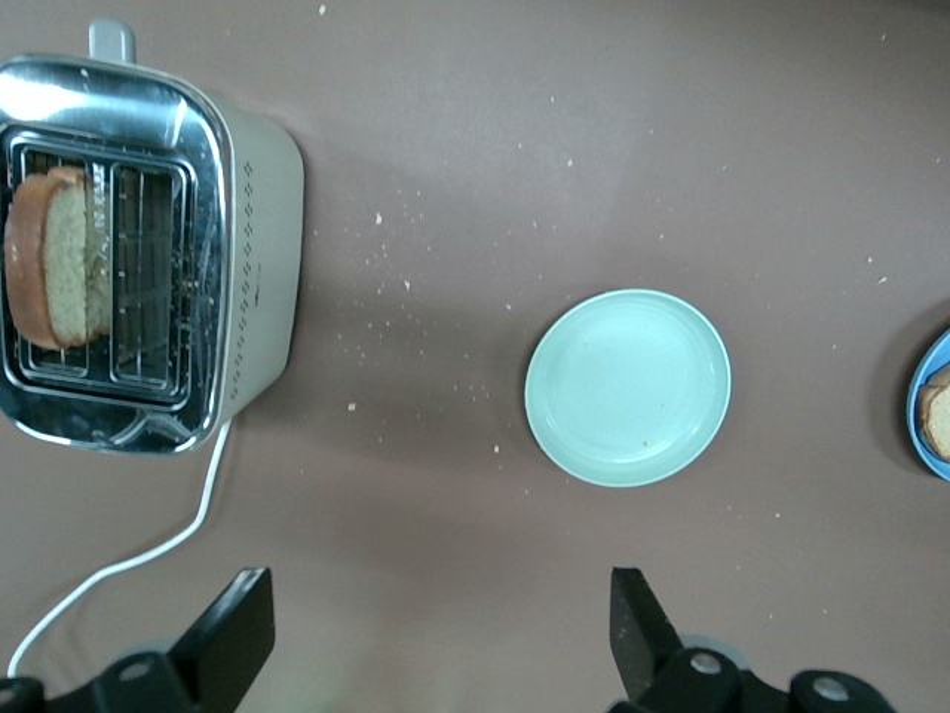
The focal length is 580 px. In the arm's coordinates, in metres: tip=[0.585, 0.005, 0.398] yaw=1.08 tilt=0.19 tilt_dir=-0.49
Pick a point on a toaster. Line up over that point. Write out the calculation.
Toaster: pixel (141, 251)
Spot straight below the gripper: (468, 309)
Error right in the picture ≈ -0.212 m
Error up in the picture ≈ 0.074 m
Picture right, in the arm's axes = (cos(yaw), sin(yaw)) = (cos(1.08), sin(1.08)) = (0.471, 0.882)
Picture up, in the arm's axes = (-sin(yaw), cos(yaw)) = (-0.882, 0.471)
Move = error right × picture right + error up × picture up = -0.212 × (0.471, 0.882) + 0.074 × (-0.882, 0.471) = (-0.165, -0.152) m
New position = tip + move = (0.585, 0.005) + (-0.165, -0.152) = (0.420, -0.147) m
Length of the move = √((-0.165)² + (-0.152)²) = 0.224 m
Lined up already (within 0.02 m)? 0.224 ≥ 0.02, so no
